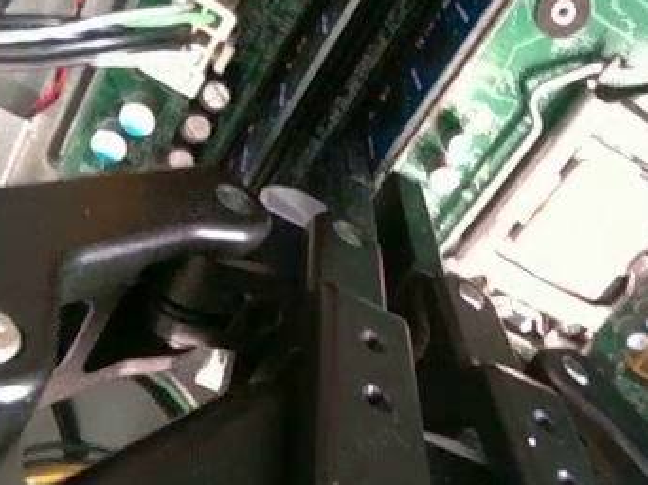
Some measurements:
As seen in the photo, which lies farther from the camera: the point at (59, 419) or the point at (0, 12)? the point at (59, 419)
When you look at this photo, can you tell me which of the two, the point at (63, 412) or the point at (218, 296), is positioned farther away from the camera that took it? the point at (63, 412)
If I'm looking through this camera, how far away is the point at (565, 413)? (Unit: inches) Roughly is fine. approximately 4 in
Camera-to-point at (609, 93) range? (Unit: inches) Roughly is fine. approximately 7 in
